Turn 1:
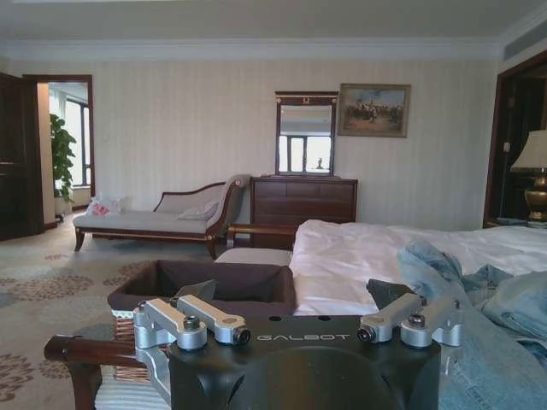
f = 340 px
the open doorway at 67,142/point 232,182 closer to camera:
point 232,182
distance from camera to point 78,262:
3.22 metres
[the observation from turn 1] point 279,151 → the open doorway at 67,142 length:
3.34 metres
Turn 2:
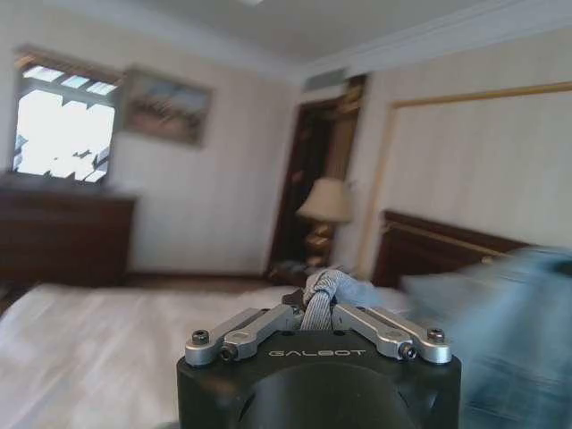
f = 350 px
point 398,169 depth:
2.57 metres
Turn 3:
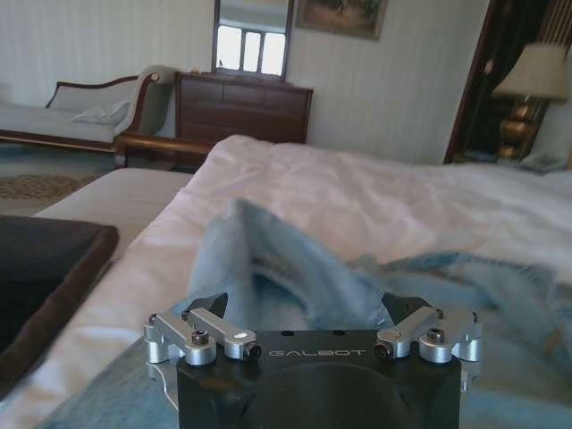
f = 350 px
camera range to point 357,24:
3.27 metres
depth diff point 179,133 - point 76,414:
2.84 metres
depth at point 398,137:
3.67 metres
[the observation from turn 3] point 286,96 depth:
3.03 metres
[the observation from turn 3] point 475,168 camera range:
1.59 metres
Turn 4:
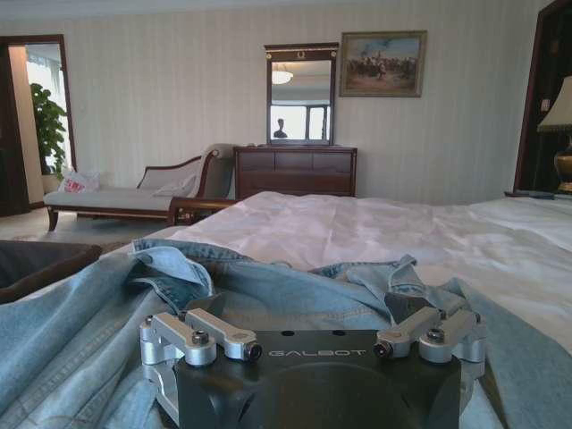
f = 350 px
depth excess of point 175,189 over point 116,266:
2.84 metres
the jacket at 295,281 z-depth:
0.58 metres
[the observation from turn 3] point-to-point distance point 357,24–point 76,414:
3.69 metres
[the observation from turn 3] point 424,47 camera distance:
3.38 metres
